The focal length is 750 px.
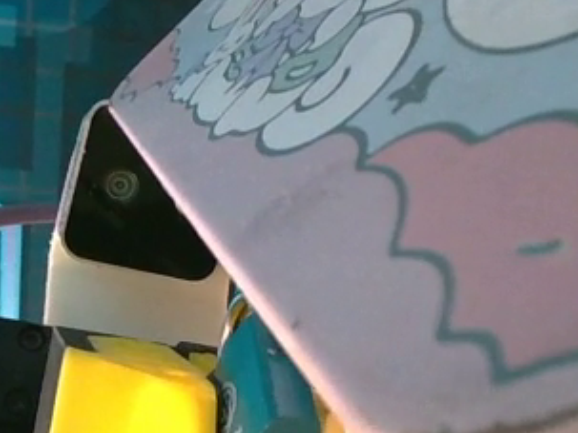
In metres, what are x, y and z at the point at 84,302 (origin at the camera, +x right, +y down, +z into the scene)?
(-0.053, 0.023, 0.195)

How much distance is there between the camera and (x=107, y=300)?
196 mm

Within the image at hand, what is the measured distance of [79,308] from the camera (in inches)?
7.71

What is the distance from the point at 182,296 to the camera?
19.9 cm

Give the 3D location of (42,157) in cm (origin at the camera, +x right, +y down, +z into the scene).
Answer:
(-22.2, -5.3, 67.9)

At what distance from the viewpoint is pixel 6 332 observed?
0.17 meters

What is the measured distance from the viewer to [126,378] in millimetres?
119

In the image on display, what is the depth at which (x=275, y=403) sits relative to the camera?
95 mm

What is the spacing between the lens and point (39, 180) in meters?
0.68

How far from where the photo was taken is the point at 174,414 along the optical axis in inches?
4.41

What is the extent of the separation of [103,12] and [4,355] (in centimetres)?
53.6

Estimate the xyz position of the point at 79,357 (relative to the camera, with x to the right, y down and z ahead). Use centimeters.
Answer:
(-3.5, 2.4, 12.4)

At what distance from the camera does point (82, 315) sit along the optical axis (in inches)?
7.73

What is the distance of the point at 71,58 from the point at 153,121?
568 mm
